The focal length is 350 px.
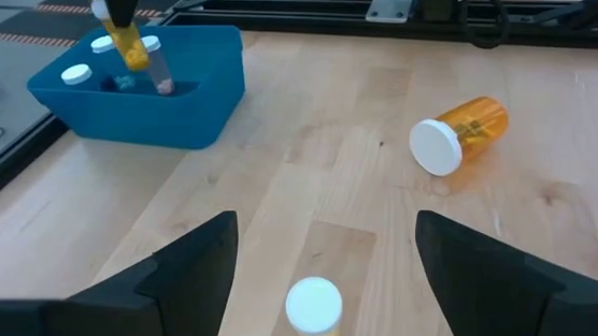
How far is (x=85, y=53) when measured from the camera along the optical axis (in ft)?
1.248

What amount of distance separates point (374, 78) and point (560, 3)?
24.3 centimetres

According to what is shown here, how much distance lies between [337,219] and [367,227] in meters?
0.023

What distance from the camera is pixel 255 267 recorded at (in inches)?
9.54

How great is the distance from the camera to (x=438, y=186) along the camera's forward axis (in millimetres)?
271

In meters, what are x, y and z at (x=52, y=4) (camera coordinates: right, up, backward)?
(-2.214, 1.467, -3.077)

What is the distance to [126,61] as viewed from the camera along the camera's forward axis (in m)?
0.289

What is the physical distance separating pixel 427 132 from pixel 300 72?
189mm

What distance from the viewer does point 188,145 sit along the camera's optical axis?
32.9 centimetres

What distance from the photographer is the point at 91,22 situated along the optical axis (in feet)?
8.946

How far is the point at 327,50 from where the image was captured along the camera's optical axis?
0.428 meters

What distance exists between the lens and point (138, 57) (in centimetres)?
28.9

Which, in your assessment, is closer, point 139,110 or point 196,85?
point 139,110

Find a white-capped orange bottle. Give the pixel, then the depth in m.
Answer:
(312, 313), 0.157 m

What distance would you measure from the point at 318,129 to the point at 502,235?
0.175 m

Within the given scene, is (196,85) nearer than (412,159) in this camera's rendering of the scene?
No

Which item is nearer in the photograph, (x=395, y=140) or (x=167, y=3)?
(x=395, y=140)

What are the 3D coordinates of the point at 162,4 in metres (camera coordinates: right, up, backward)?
(-1.102, 1.325, -2.794)
